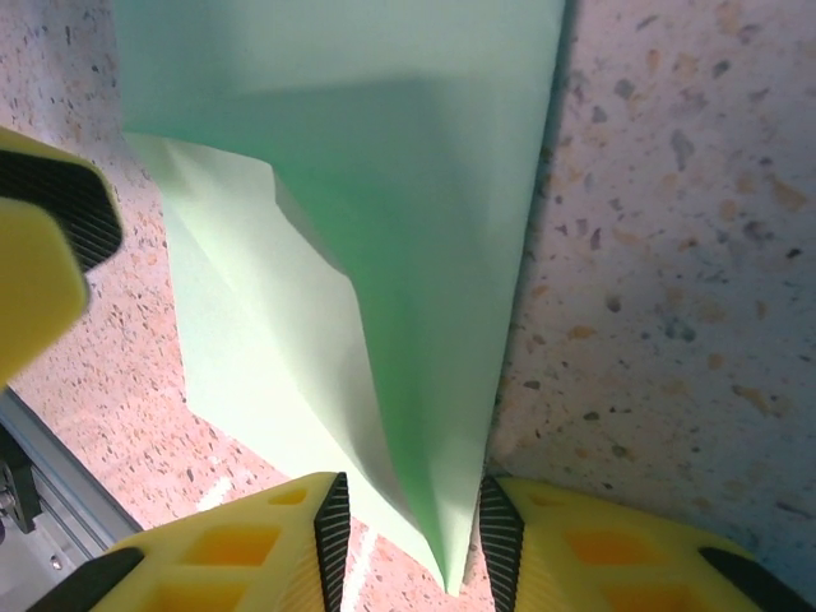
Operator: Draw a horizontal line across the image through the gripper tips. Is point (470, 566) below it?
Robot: Yes.
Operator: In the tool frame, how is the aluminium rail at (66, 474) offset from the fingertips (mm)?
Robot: The hand-frame displacement from the fingertips to the aluminium rail at (66, 474) is 185 millimeters to the left, 122 millimeters down and 128 millimeters forward.
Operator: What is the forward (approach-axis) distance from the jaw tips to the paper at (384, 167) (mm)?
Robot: The paper at (384, 167) lies ahead of the gripper tips, along the gripper axis, by 15 millimeters.
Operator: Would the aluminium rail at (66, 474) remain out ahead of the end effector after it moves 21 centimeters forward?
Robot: No
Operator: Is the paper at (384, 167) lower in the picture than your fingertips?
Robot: No.
